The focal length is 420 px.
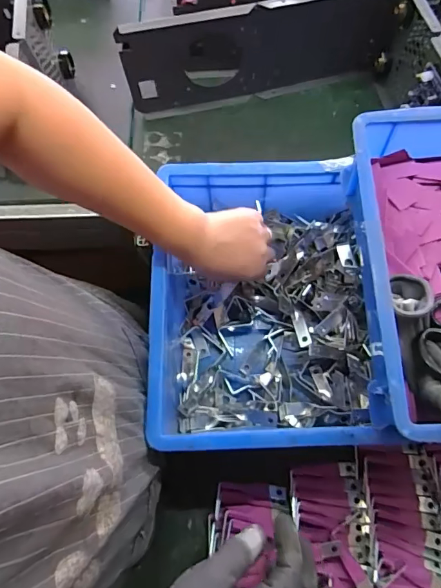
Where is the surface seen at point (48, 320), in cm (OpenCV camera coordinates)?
(-10.6, 1.6, 26.2)

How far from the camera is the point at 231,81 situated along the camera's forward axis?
2.145ft

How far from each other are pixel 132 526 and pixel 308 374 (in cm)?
26.5

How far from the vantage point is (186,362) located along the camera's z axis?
553mm

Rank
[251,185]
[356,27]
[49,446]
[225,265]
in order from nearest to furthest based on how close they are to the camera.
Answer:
1. [49,446]
2. [225,265]
3. [251,185]
4. [356,27]

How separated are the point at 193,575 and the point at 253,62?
651mm

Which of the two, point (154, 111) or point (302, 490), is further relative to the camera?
point (154, 111)

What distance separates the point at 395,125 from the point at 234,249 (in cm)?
19.2

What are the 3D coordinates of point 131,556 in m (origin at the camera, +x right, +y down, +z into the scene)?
(-0.080, 0.236, 0.382)

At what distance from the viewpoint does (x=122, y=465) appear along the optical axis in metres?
0.327

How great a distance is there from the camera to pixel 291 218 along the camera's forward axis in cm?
53.6

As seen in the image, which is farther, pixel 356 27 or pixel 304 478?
pixel 356 27

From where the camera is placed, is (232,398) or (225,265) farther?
(232,398)

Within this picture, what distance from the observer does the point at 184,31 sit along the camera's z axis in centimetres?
57.9

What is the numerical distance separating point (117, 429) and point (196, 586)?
0.124 m

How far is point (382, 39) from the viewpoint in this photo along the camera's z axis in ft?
2.049

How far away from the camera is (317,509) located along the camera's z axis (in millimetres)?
475

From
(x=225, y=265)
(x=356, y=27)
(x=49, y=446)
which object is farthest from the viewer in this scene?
(x=356, y=27)

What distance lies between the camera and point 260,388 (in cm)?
51.7

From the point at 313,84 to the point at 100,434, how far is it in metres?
0.610

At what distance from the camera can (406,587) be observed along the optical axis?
0.443 m

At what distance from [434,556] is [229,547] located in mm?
280

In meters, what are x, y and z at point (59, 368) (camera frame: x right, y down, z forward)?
(-0.100, 0.046, 0.265)
